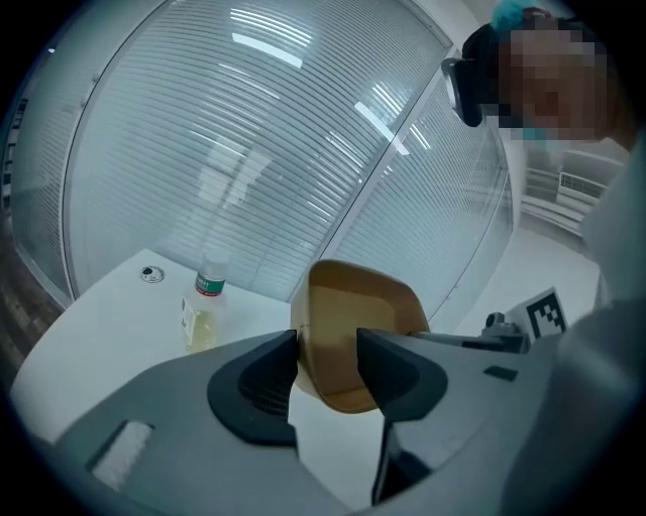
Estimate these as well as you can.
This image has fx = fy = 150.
What's the distance from my viewpoint to the container at pixel (348, 312)?
Answer: 138 millimeters.
What's the camera depth reading for the bottle at pixel (205, 307)?
Answer: 170 millimeters.
Is pixel (400, 215) at a shallower depth than pixel (245, 147)?
Answer: No.
Which is the more faraway one, pixel (377, 187) or pixel (373, 294)?
Answer: Pixel (377, 187).
So how far away from us is pixel (338, 296) in this picture?
Answer: 140 millimeters.
Which sits in front relative to the camera, pixel (322, 281) or pixel (294, 290)?
Answer: Pixel (322, 281).
In the actual world, pixel (338, 296) is how far from the container at pixel (348, 312)?
Answer: 18 millimeters.
